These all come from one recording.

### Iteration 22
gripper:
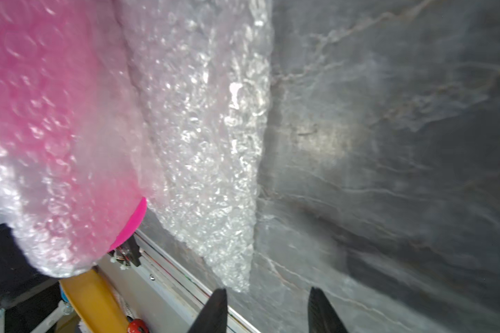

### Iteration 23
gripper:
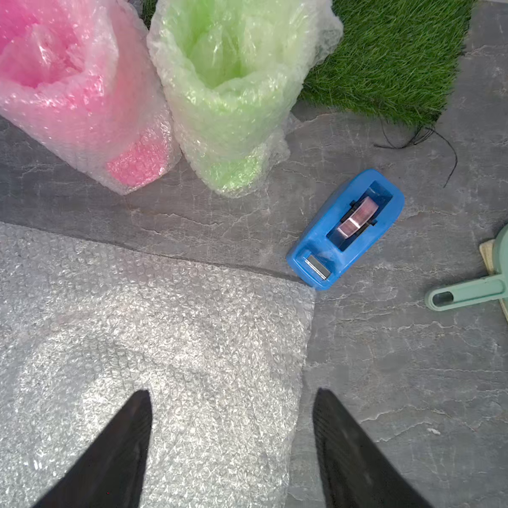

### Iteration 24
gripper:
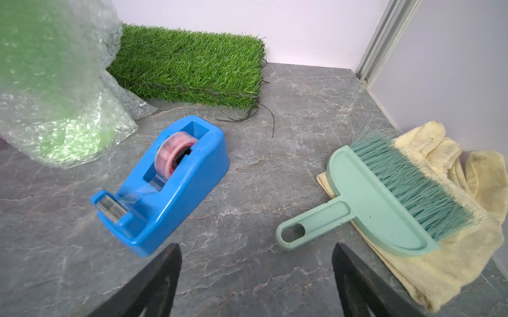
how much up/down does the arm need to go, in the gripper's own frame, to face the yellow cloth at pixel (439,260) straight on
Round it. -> 6 centimeters down
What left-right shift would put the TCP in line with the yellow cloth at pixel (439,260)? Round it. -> 16 centimeters to the right
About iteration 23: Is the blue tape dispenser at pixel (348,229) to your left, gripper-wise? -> No
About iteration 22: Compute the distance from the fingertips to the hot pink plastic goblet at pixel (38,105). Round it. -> 11 centimeters
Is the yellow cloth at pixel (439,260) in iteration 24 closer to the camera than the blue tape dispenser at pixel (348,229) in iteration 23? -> Yes
